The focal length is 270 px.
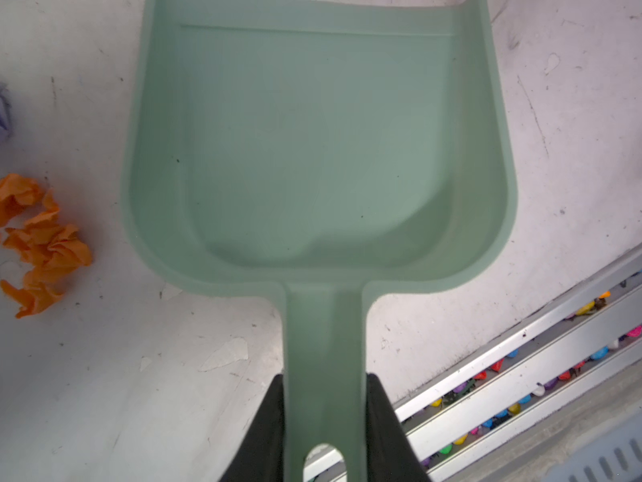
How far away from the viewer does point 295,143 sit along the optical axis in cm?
12.8

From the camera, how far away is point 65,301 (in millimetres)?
148

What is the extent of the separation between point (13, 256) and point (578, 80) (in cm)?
30.7

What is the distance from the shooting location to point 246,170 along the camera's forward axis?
0.128 m

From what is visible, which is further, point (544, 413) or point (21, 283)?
point (544, 413)

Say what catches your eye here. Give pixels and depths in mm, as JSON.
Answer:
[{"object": "dustpan", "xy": [314, 138], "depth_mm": 128}]

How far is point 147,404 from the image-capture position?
15.8 centimetres

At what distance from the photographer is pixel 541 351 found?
0.163m

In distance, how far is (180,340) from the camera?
15.3 centimetres

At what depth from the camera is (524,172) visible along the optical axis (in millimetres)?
144

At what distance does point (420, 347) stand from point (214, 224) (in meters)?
0.128

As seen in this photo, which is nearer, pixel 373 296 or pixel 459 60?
pixel 373 296

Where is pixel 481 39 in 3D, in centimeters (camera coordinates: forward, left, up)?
(12.2, -7.4, 8.7)

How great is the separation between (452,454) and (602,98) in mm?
211

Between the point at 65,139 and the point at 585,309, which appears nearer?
the point at 65,139

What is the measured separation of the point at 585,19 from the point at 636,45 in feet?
0.102

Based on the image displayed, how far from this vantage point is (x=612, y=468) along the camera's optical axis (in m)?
0.173

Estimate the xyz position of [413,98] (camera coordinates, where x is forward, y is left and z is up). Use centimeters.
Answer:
(12.9, -4.4, 6.4)
